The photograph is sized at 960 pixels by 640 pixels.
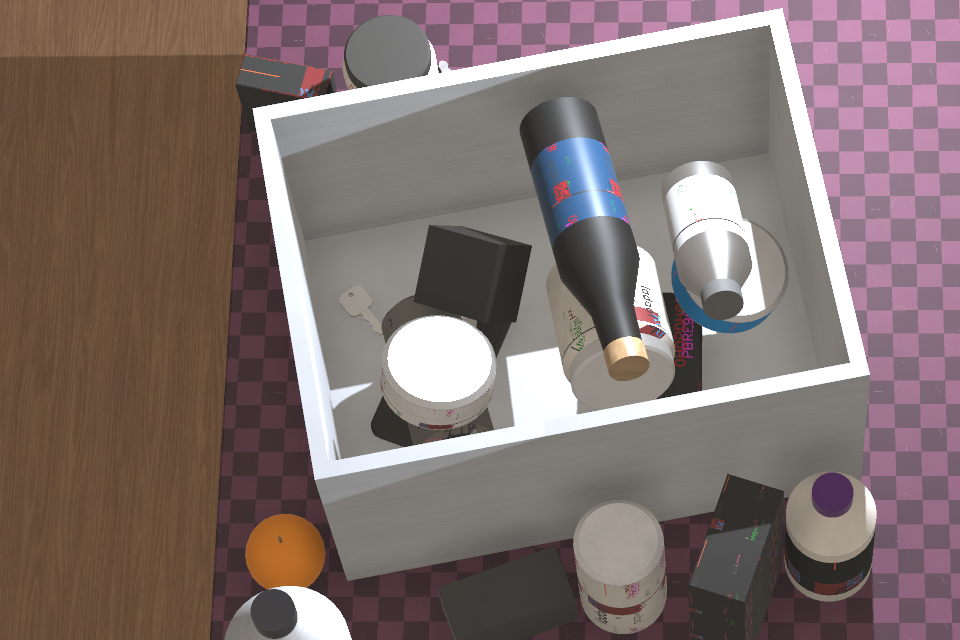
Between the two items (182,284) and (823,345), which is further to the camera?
(182,284)

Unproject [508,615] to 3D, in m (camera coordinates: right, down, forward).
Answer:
(0.021, 0.220, 2.592)

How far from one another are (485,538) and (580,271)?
245mm

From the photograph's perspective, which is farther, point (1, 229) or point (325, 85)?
point (1, 229)

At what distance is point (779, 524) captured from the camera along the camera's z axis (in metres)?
2.535

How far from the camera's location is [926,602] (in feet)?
8.619

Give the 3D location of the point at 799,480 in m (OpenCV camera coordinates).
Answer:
(0.242, 0.122, 2.639)

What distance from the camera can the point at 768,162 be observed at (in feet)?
9.112

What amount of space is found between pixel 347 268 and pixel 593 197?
302 mm

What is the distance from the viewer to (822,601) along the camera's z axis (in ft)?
8.639

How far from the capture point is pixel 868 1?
9.289 ft

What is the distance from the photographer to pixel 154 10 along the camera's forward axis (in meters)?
3.668

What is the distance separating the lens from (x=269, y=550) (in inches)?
103.24

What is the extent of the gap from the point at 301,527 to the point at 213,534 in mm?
811

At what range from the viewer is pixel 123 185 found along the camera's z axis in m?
3.590

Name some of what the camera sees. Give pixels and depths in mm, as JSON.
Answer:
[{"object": "block", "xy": [472, 274], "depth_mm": 2597}, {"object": "bottle", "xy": [707, 236], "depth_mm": 2547}]

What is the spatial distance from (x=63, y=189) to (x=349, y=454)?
97.7 centimetres

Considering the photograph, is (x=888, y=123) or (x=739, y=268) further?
(x=888, y=123)
